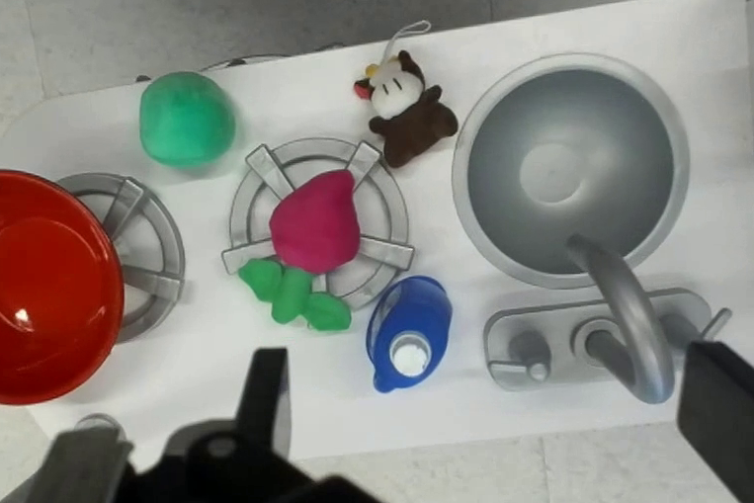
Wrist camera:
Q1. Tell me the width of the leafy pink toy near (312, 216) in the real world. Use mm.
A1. ~61mm

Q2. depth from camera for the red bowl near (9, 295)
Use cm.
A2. ~53cm

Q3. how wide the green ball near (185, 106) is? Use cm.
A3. ~6cm

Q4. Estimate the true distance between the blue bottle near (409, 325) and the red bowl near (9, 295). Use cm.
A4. ~30cm

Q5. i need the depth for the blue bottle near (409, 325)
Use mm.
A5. ~448mm

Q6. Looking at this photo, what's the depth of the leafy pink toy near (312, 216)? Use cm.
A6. ~47cm

